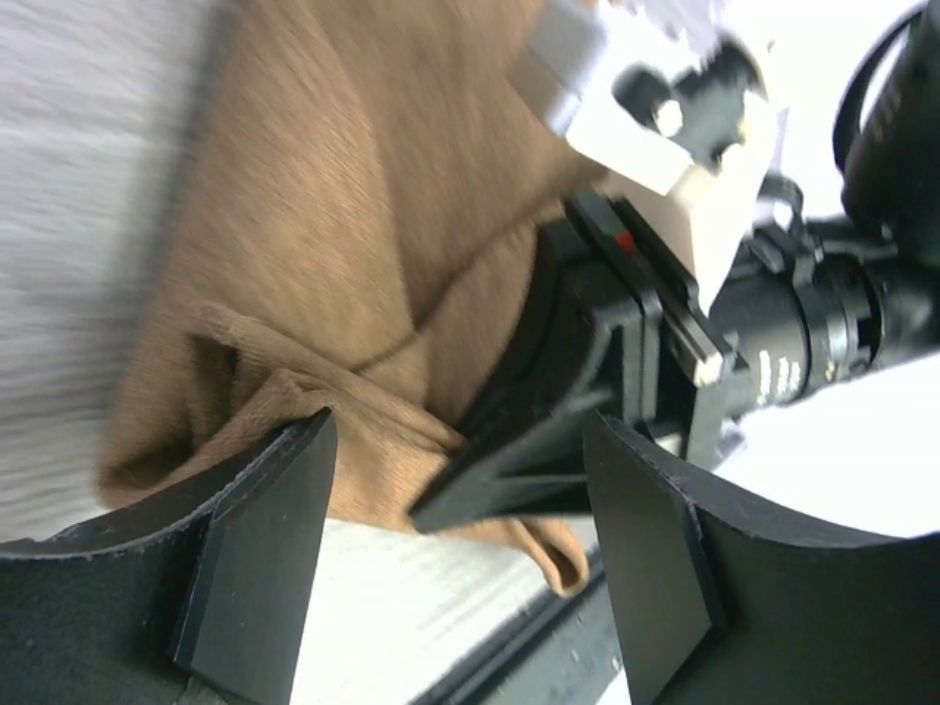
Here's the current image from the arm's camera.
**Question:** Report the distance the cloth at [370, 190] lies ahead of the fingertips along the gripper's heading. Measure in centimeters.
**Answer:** 6.3 cm along the approach axis.

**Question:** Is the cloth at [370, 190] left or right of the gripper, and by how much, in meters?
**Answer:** 0.025 m to the left, more or less.

